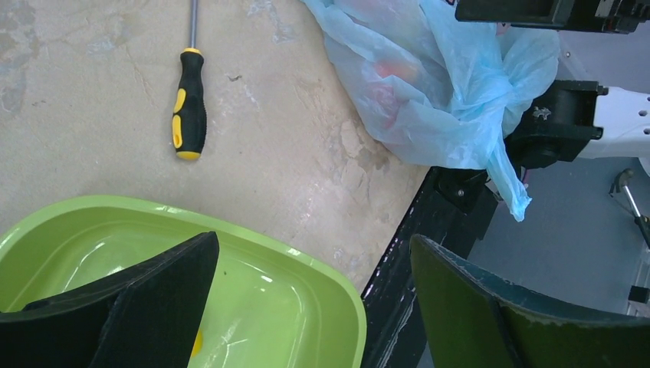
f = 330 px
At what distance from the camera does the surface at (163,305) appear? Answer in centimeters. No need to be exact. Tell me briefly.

Looking through the camera, the surface at (163,305) is about 10 cm away.

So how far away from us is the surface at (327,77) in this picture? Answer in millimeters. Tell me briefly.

The surface at (327,77) lies at roughly 381 mm from the camera.

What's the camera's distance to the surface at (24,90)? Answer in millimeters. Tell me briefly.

The distance between the lens and the surface at (24,90) is 264 mm.

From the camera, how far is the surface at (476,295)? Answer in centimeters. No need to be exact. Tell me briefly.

From where the picture was taken, the surface at (476,295) is about 8 cm away.

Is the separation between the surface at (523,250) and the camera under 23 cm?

No.

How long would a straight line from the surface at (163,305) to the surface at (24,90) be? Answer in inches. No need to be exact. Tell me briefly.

distance from the surface at (163,305) to the surface at (24,90) is roughly 11 in

